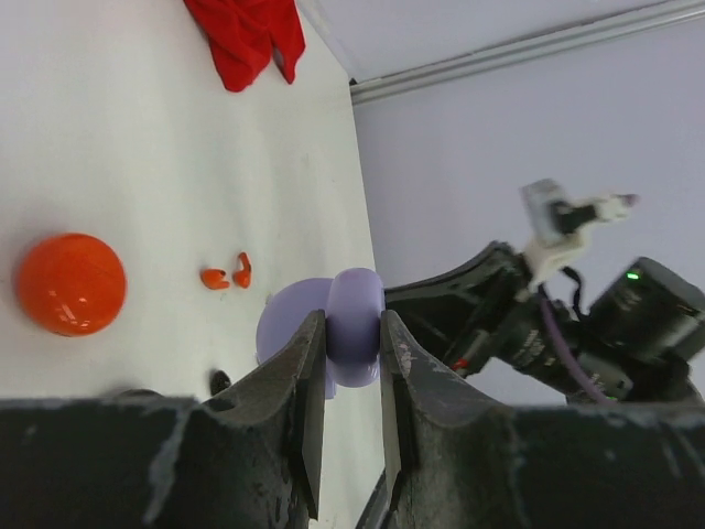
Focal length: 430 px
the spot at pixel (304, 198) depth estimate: 0.526 metres
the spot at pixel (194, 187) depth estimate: 0.320 metres
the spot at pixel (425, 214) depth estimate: 0.854 metres
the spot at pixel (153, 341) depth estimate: 0.259 metres
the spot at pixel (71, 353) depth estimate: 0.206 metres
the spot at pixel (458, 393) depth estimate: 0.080 metres
